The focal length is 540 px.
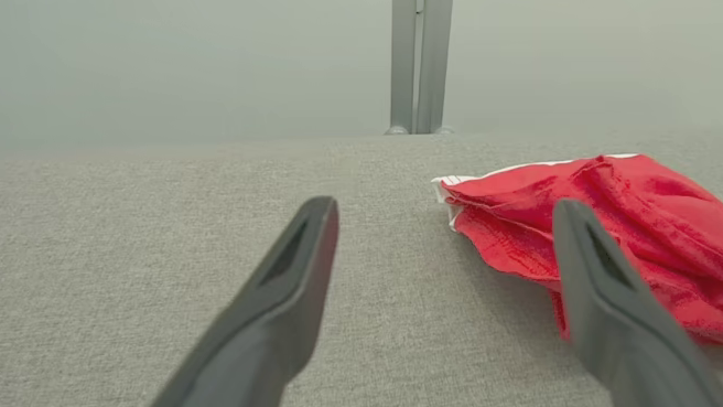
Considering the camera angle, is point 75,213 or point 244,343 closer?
point 244,343

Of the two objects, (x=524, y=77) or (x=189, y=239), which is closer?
(x=189, y=239)

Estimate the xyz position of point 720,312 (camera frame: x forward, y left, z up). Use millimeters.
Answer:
(219, -158, -49)

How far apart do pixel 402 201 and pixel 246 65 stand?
449 mm

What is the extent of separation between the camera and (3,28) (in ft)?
2.239

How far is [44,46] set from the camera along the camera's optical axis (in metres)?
0.699

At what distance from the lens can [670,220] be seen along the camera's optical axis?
0.808 feet

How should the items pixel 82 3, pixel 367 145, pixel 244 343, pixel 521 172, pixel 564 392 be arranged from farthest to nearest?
pixel 82 3
pixel 367 145
pixel 521 172
pixel 564 392
pixel 244 343

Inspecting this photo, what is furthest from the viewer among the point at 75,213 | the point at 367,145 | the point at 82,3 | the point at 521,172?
the point at 82,3

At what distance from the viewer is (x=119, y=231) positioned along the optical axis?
1.112 feet

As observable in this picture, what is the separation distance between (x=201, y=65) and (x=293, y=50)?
12.1 cm

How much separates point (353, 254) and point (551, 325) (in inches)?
4.57

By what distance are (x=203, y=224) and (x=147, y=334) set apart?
89mm

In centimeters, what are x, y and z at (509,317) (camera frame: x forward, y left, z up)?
(26.7, -7.6, -5.8)

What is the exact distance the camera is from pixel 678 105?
2.656 feet

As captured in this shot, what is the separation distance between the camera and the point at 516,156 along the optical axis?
42.5cm

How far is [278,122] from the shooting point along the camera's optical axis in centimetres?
77.8

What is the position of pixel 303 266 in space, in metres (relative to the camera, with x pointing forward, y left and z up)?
(0.087, 0.009, -0.010)

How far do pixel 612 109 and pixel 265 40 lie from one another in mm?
531

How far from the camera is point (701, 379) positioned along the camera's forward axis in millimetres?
65

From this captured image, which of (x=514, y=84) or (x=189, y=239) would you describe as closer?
(x=189, y=239)

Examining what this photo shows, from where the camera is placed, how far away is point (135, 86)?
28.90 inches

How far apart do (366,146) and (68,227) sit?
0.706ft
